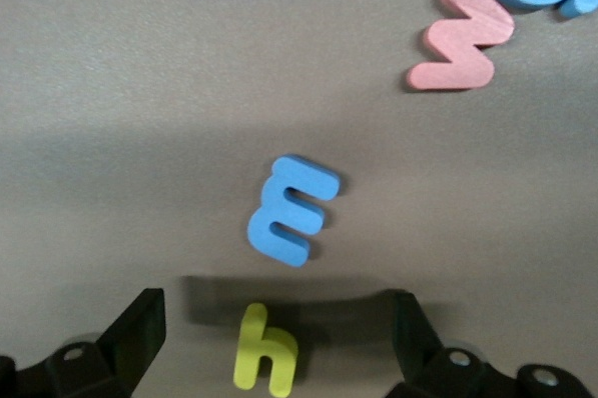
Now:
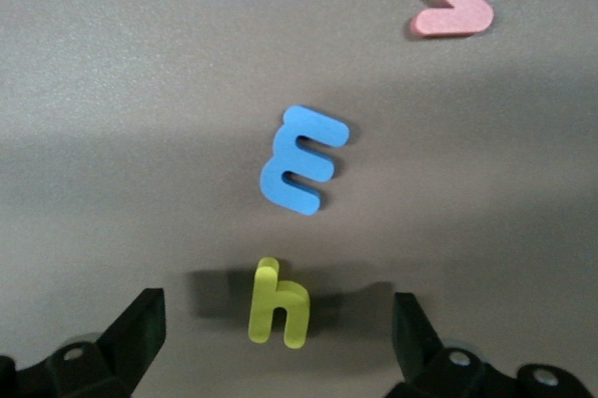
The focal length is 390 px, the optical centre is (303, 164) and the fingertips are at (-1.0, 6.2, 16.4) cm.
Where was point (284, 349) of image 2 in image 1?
[270, 396]
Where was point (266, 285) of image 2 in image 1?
[253, 333]
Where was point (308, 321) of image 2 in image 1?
[294, 371]
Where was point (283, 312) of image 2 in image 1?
[269, 361]
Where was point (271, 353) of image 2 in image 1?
[257, 397]
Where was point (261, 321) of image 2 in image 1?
[247, 368]
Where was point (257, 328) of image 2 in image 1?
[243, 375]
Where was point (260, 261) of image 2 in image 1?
[248, 307]
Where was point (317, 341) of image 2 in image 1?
[305, 384]
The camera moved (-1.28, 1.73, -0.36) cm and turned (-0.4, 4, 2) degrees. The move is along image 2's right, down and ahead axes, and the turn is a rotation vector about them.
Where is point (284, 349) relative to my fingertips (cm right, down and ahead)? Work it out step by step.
Same point in image 1: (270, 396)
Lens distortion: small
Without the rotation = (270, 396) rotated by (0.4, -4, -2) degrees = (251, 396)
Parallax in y = 396 − 349 = 47 px
Pixels from centre = 396 − 164 = 232 px
Depth = (focal length × move down − pixels from centre × move ahead) ÷ parallax = (390 × 1.73 − 232 × (-0.36)) ÷ 47 = (674.7 − (-83.52)) ÷ 47 = 758.22 ÷ 47 = 16.1 cm
Right of the camera = (x − centre x) × depth ÷ focal length = (284 − 303) × 16.1 ÷ 390 = -0.8 cm
Down from the camera = (y − centre y) × depth ÷ focal length = (349 − 164) × 16.1 ÷ 390 = 7.6 cm
Offset = (right, down, depth) − fingertips = (-0.8, 7.6, 16.1) − (-1.0, 6.2, 16.4) = (0.2, 1.4, -0.3) cm
Between the fingers? maybe
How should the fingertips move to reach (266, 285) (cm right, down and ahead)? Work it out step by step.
Same point in image 1: (253, 333)
Lens distortion: small
Without the rotation = (253, 333) rotated by (0.4, -4, -2) degrees = (231, 334)
Parallax in y = 334 − 285 = 49 px
Pixels from centre = 334 − 164 = 170 px
Depth = (focal length × move down − pixels from centre × move ahead) ÷ parallax = (390 × 1.73 − 170 × (-0.36)) ÷ 49 = (674.7 − (-61.2)) ÷ 49 = 735.9 ÷ 49 = 15.0 cm
Right of the camera = (x − centre x) × depth ÷ focal length = (266 − 303) × 15.0 ÷ 390 = -1.4 cm
Down from the camera = (y − centre y) × depth ÷ focal length = (285 − 164) × 15.0 ÷ 390 = 4.7 cm
Offset = (right, down, depth) − fingertips = (-1.4, 4.7, 15.0) − (-1.0, 6.2, 16.4) = (-0.4, -1.5, -1.4) cm
Between the fingers? maybe
